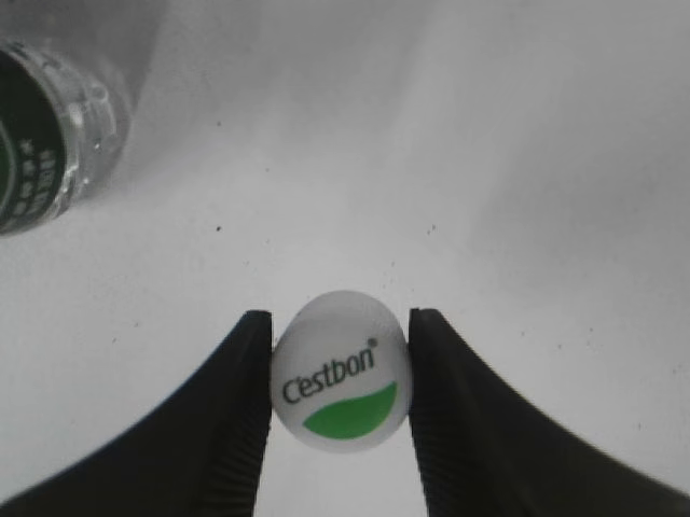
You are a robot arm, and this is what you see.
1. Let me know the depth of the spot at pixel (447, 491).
8.4 centimetres
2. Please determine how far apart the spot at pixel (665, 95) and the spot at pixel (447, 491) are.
12.1 centimetres
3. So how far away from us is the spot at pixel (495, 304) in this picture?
16.9 centimetres
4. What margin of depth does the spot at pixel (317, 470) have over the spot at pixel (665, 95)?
5.4 centimetres
